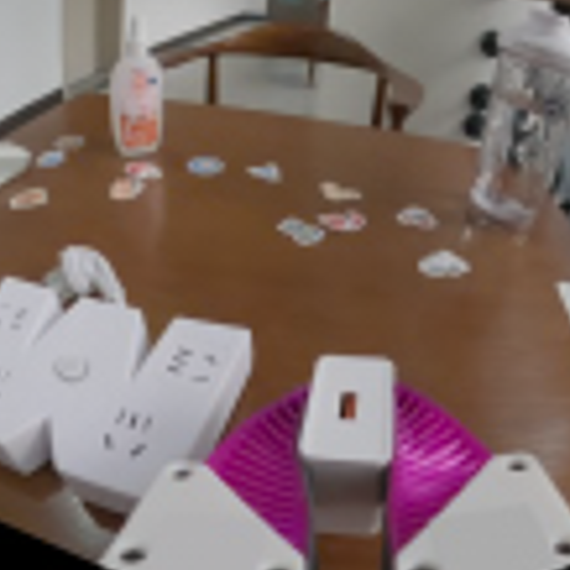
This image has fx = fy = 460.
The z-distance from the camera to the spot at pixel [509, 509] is 0.079 meters.
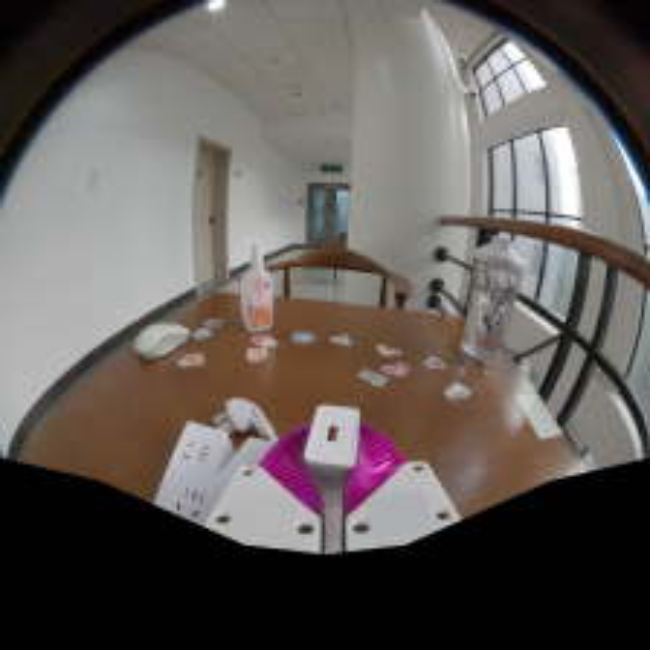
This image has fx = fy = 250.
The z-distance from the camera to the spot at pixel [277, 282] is 3.938 meters.
